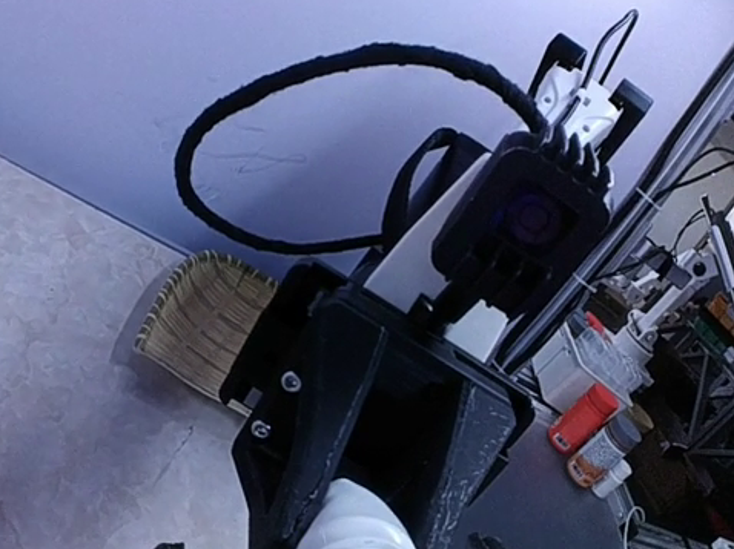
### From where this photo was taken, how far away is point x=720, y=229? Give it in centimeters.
approx. 58.5 cm

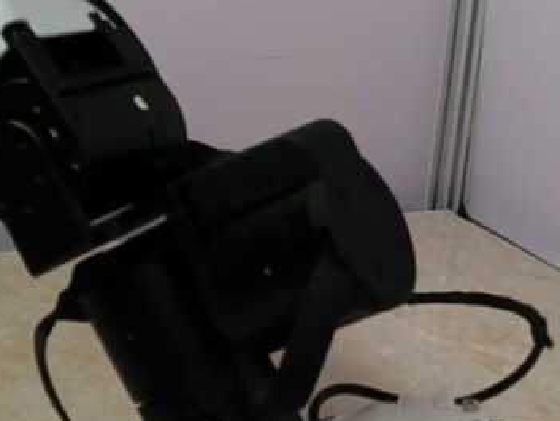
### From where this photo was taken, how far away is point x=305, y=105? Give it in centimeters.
approx. 91.4 cm

